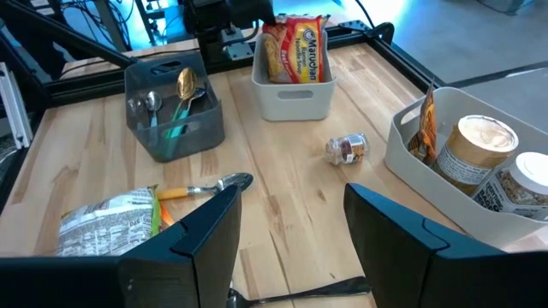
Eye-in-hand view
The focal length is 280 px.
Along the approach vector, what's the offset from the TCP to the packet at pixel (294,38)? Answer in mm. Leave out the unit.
388
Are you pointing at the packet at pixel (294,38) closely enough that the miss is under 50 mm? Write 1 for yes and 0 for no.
0
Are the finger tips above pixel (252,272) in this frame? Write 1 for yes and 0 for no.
1
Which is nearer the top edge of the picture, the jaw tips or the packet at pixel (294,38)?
the packet at pixel (294,38)
